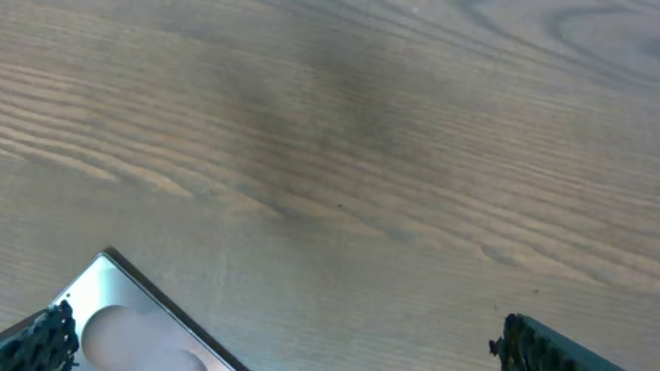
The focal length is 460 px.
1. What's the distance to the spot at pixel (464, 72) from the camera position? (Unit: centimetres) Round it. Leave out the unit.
43
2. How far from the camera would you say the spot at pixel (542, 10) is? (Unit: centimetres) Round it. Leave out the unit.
47
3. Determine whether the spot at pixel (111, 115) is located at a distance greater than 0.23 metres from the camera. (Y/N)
Y
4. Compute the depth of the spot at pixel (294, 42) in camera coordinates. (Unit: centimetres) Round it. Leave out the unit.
41
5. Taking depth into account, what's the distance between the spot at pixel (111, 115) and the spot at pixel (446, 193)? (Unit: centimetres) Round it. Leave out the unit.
29
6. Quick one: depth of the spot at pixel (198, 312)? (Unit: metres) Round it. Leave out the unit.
0.34
